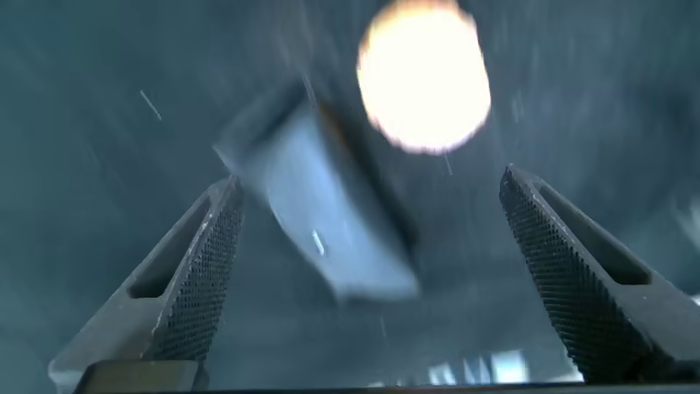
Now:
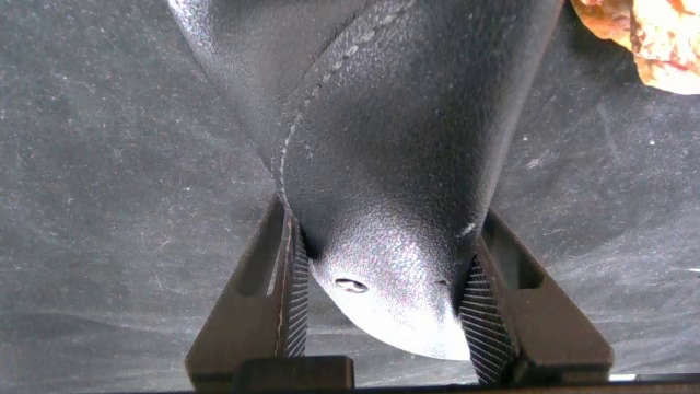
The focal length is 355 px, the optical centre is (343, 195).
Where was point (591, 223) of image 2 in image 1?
[442, 208]
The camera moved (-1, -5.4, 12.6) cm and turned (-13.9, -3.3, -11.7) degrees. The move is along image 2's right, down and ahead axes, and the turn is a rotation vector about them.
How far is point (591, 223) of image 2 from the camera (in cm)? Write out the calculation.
Match in image 1: (442, 208)
Lens distortion: small
Corrected for the turn = (442, 208) rotated by (13.9, 3.3, 11.7) degrees = (470, 144)
Parallax in x = 470 - 591 = -121 px
Pixels from centre = 470 - 343 = 127 px
Depth = (focal length * move right - pixels from centre * move ahead) / parallax = (355 * (-1) - 127 * 12.6) / (-121) = (-355 - 1600.2) / (-121) = -1955.2 / (-121) = 16.2 cm
